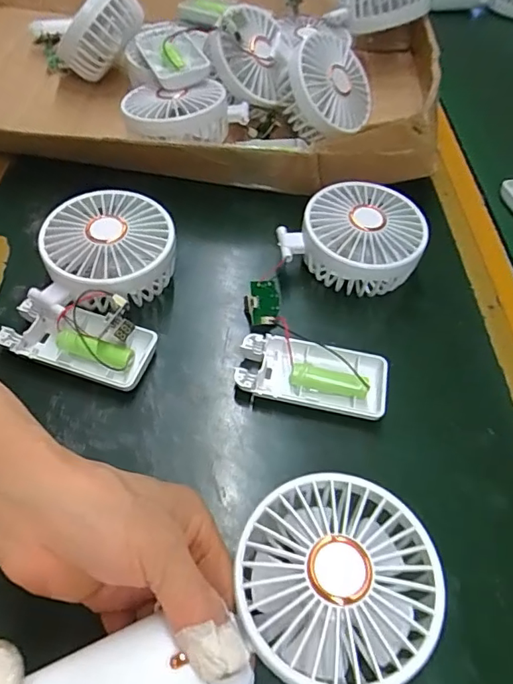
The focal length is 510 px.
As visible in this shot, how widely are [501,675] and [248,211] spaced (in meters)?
0.352

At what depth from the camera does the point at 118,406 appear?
0.315 m

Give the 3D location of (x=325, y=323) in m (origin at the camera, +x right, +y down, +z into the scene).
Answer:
(0.050, -0.013, 0.371)

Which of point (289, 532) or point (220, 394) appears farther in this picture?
point (220, 394)

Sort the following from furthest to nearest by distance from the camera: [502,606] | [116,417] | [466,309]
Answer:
[466,309] → [116,417] → [502,606]

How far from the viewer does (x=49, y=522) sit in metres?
0.198

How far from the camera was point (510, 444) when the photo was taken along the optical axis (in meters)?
0.314

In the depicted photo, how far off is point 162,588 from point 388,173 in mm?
345

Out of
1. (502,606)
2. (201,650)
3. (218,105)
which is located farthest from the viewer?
(218,105)

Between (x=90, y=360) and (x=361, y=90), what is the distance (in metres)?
0.342

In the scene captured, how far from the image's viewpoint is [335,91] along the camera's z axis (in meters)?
0.435

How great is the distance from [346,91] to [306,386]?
279mm

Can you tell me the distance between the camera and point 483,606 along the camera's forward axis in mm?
264

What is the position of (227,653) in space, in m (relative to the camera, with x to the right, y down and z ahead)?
(-0.011, 0.116, 0.189)

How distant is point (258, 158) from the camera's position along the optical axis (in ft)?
1.276

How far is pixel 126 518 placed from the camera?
0.199 metres

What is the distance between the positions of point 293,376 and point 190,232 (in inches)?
6.52

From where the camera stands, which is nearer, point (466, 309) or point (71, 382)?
point (71, 382)

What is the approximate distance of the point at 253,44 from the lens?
443 mm

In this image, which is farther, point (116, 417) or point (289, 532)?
point (116, 417)

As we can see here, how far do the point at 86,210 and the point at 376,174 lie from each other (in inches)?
8.88

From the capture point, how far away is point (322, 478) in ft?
0.790

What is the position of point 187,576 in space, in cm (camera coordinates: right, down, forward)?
(-2.7, 9.0, 19.5)
